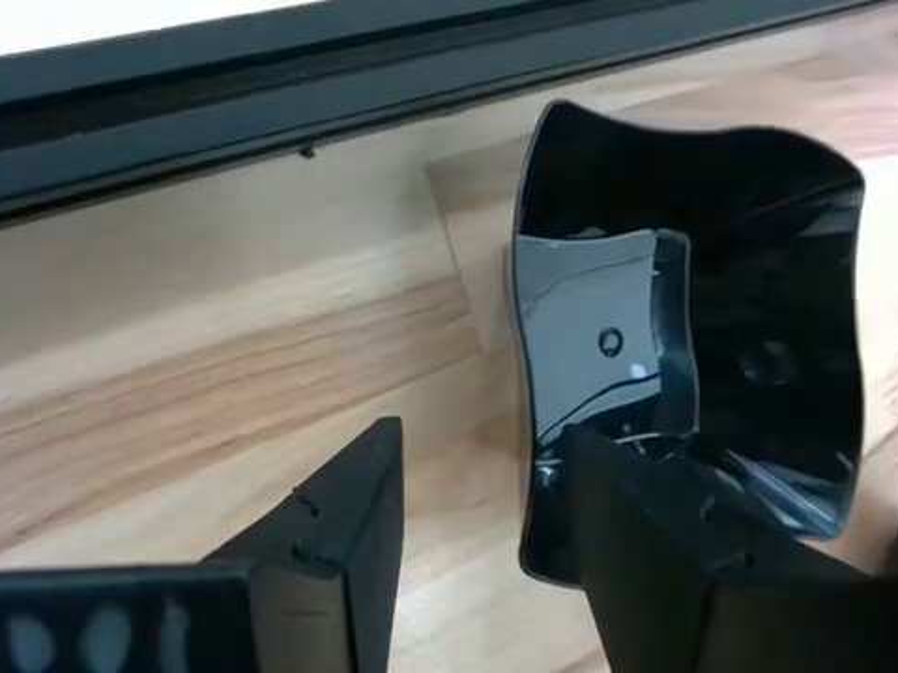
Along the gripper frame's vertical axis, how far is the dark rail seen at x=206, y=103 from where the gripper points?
You'd move 5.8 cm up.
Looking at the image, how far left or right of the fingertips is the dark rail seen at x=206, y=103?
Just about 4.9 cm to the left.
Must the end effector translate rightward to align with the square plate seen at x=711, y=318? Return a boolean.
True
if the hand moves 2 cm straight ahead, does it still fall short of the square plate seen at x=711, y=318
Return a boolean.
True
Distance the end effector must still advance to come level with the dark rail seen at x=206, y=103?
Approx. 1.4 cm.
